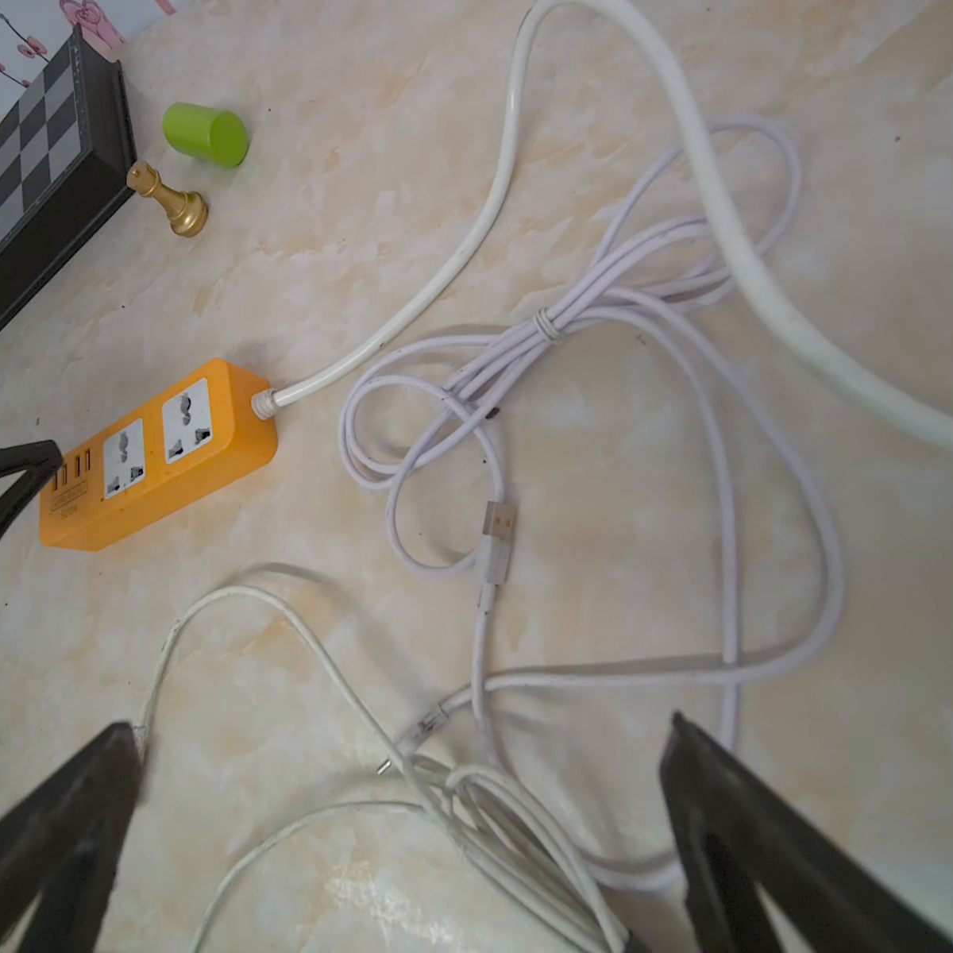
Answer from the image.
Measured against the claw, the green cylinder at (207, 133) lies left.
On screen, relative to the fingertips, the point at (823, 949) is lower.
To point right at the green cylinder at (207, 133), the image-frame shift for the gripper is up.
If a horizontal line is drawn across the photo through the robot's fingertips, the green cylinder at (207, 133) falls above it.
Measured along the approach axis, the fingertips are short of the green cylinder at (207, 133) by 31.4 cm.
